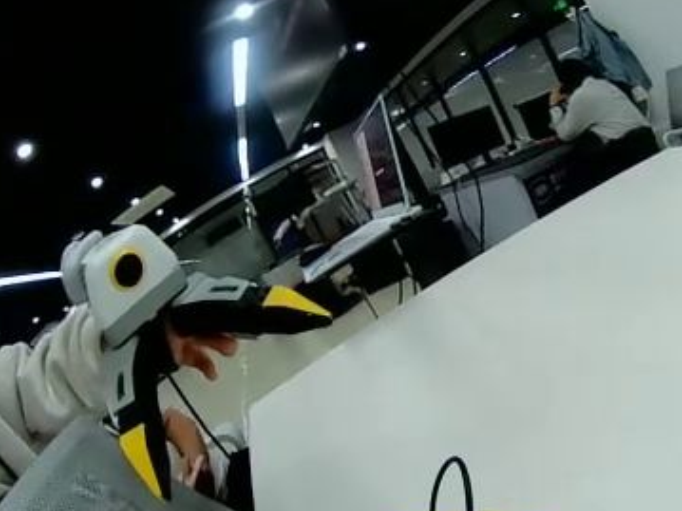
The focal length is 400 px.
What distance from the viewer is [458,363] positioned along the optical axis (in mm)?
375

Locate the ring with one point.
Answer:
(453, 475)

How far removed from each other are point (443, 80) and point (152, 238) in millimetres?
4618

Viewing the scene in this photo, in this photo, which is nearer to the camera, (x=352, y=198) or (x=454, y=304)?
(x=454, y=304)

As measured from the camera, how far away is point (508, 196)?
2068mm

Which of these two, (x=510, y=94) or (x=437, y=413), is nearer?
(x=437, y=413)

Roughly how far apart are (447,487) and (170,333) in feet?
0.769

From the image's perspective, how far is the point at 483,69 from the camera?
3675 mm

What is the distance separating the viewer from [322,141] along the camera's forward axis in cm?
526.3

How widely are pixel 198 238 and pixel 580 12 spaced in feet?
16.195

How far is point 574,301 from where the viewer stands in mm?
360

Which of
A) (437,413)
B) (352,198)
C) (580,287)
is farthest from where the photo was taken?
(352,198)

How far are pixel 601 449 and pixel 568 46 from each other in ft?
11.788

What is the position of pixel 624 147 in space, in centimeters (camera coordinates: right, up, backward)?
(137.3, 62.6, -163.9)

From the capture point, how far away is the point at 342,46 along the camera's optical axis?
1.937 ft

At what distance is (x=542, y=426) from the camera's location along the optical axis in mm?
227

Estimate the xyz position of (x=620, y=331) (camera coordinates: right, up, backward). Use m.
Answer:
(0.227, -0.057, -0.268)

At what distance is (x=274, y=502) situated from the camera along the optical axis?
0.318 m
